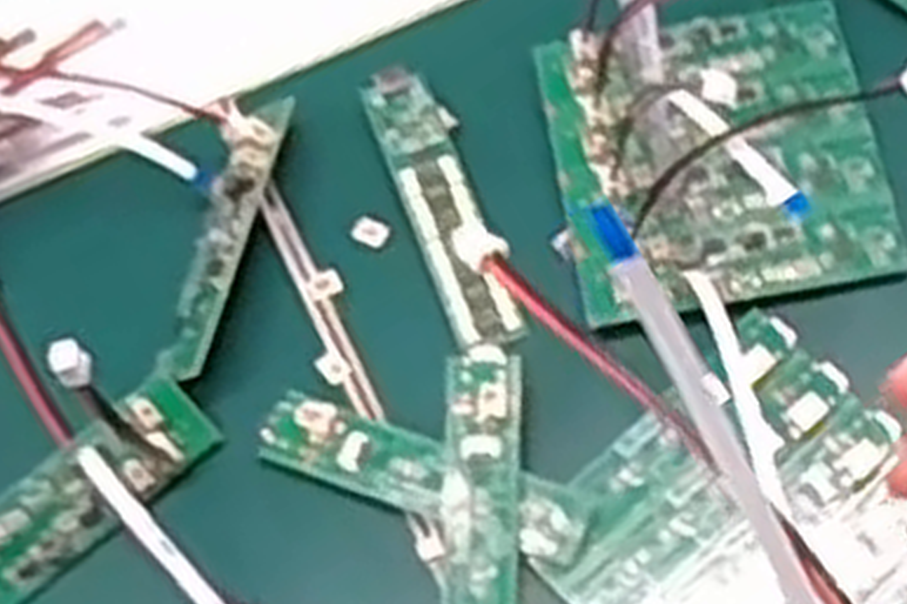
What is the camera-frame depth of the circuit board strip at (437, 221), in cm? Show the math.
Edges: (390, 68), (501, 344)
Physical span parallel to the image plane: about 7.9 cm
Span in pixels = sqrt((501 - 390)^2 + (344 - 68)^2) = 297 px
Focal length: about 1660 px
Depth = focal length * physical span / span in pixels = 1660 * 7.9 / 297 = 44.2 cm
